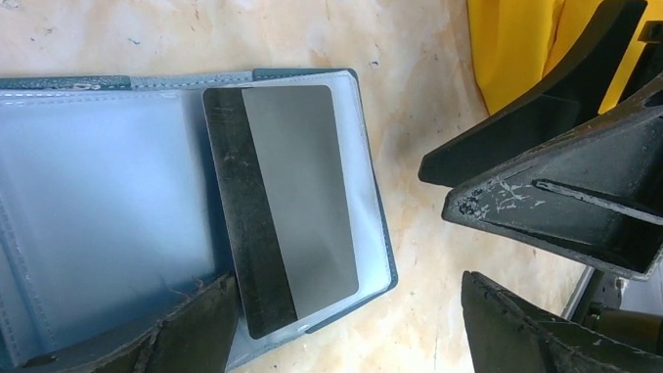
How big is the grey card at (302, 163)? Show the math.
Physical size ~ 8.6 cm
Opposite edges: (284, 86), (336, 301)
Size in pixels = sqrt((336 - 284)**2 + (301 - 86)**2) = 221 px
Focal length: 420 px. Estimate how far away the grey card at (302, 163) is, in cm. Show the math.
Distance = focal length * physical size / size in pixels = 420 * 8.6 / 221 = 16.3 cm
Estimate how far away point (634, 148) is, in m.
0.15
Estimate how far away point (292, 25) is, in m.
0.17
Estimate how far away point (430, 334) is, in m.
0.24
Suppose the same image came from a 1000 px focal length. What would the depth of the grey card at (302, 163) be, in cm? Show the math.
Distance = focal length * physical size / size in pixels = 1000 * 8.6 / 221 = 38.9 cm
